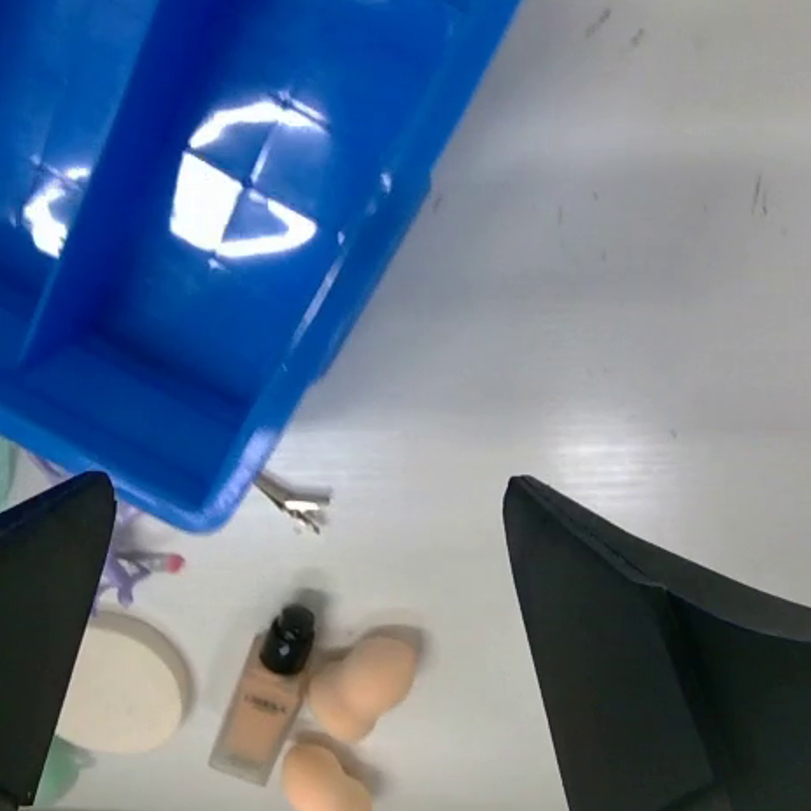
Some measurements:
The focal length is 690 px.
1. Grasp planning: width of the bottle at x=265, y=708, in inches? Return JSON.
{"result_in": 1.2}
2. I need to know which is nearer the camera, the bottle at x=265, y=708 or the blue tray at x=104, y=214. Return JSON.
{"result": "blue tray"}
3. How long would a straight line from the blue tray at x=104, y=214 to the bottle at x=265, y=708 be, in inches? Return JSON.
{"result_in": 9.2}
